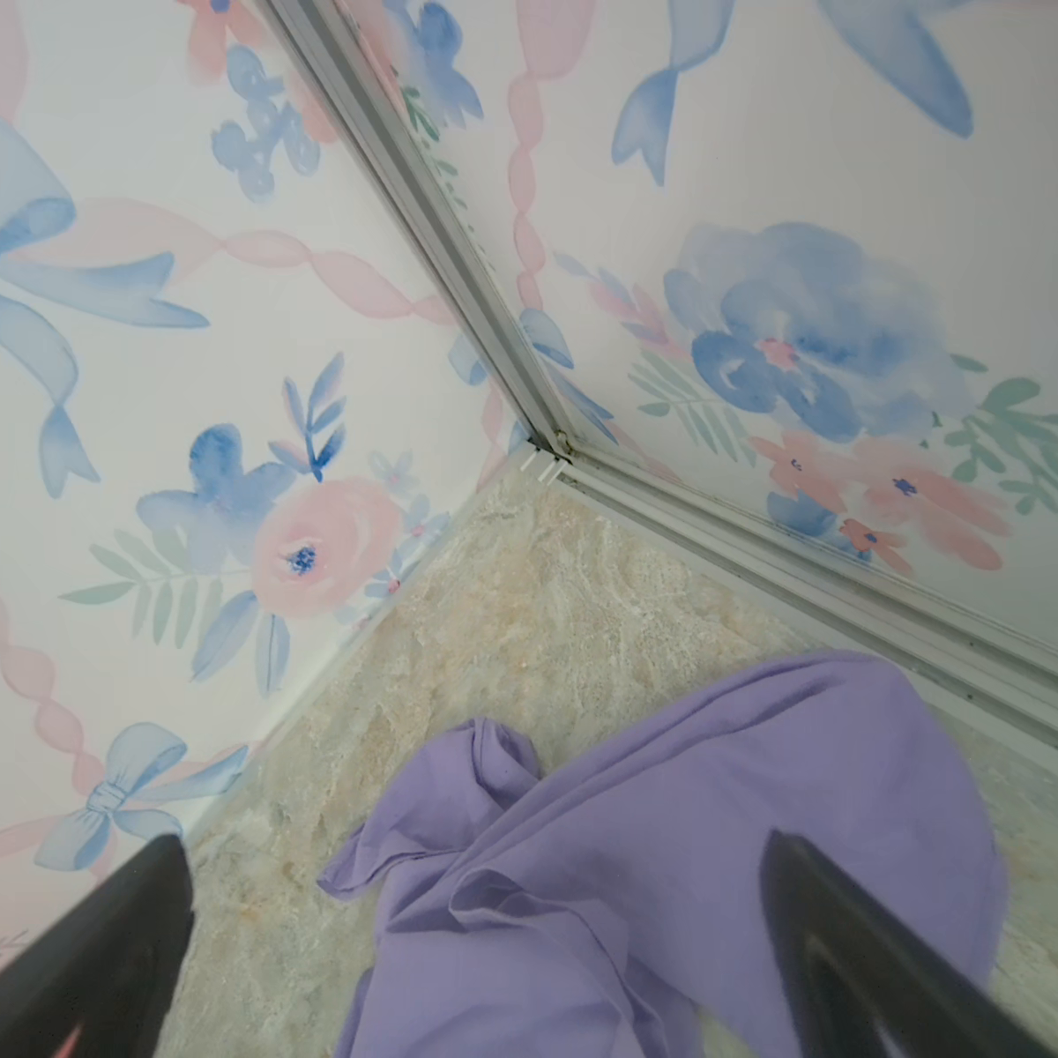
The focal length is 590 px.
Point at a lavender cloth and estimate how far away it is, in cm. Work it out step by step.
Location: (566, 912)
Edges: (376, 939), (988, 820)
Size in the image = sqrt((988 - 376)^2 + (939 - 820)^2) = 623 px
Physical size: about 30.8 cm
Depth = focal length * physical size / size in the image = 590 * 30.8 / 623 = 29.2 cm
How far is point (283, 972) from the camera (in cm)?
42.6
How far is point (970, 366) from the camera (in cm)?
24.3
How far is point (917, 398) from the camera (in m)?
0.28
